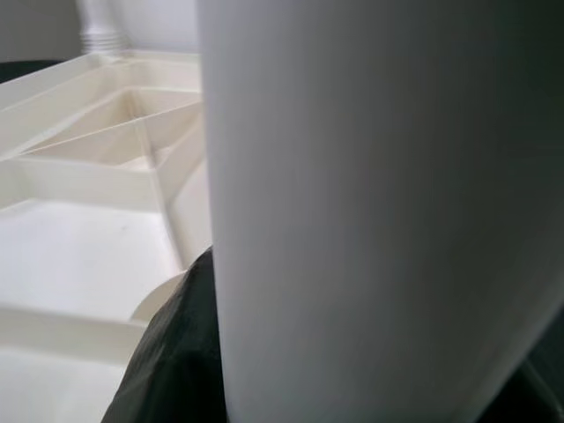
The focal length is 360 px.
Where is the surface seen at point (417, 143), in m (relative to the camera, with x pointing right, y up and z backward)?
(0.018, 0.009, -0.047)

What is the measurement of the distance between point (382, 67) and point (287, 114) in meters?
0.014

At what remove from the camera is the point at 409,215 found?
5.1cm

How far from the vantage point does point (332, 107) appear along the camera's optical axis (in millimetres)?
50

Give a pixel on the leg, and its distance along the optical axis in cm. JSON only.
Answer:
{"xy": [371, 203], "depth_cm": 5.2}

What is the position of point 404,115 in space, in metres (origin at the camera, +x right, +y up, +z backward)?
(0.016, 0.012, -0.047)

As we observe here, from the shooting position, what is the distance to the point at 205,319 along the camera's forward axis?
62mm

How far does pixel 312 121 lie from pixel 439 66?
0.059 ft

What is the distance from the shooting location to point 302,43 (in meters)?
0.047

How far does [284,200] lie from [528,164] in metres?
0.034

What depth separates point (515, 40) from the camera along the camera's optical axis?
4.1 cm

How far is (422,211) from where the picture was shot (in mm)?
51

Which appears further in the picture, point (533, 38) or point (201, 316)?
point (201, 316)

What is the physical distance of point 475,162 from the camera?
47mm

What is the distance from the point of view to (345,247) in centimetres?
5.5

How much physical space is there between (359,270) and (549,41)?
38mm
